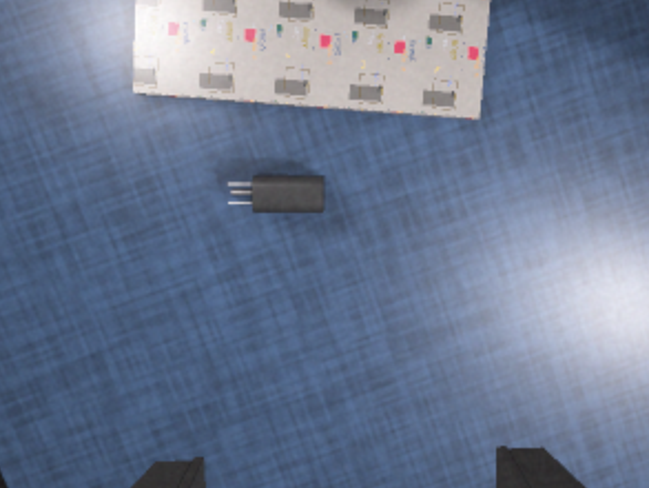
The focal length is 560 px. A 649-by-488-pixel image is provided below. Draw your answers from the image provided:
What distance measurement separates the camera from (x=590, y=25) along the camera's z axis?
1.253ft

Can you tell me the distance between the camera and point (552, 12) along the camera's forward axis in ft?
1.251

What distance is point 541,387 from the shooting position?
423mm

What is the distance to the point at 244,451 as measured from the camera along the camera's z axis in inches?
17.18

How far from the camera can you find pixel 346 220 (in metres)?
0.408

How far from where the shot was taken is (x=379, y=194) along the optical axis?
40.4cm

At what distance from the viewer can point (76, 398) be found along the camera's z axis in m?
0.433

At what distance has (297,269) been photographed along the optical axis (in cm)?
41.4
